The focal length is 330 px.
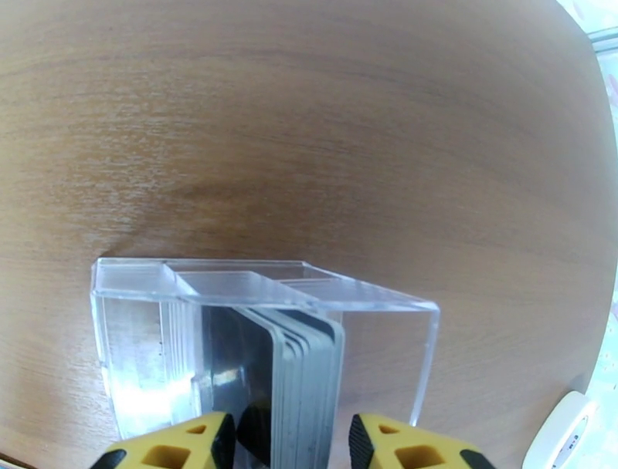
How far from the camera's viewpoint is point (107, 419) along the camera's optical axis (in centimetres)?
12.5

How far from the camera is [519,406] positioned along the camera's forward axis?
205 mm

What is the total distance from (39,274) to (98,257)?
36 mm

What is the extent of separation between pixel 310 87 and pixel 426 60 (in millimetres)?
72

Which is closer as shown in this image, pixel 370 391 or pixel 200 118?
pixel 200 118

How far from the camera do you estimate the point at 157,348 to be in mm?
124

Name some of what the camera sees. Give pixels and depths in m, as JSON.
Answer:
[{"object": "credit cards", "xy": [304, 370], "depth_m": 0.077}]

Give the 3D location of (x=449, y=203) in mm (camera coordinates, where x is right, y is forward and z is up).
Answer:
(75, 154, 27)

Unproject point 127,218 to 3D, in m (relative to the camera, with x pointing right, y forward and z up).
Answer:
(-0.071, 0.118, 0.015)

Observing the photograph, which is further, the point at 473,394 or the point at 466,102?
the point at 473,394

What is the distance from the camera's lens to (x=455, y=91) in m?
0.148

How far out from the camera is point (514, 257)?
0.570 ft

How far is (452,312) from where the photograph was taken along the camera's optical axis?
0.538ft

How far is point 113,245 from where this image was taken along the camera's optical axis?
11.8 cm

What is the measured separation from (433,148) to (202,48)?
120 millimetres

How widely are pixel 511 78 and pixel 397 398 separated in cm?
22.1

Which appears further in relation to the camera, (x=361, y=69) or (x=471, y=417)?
(x=471, y=417)

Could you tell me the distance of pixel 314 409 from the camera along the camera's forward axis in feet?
0.260
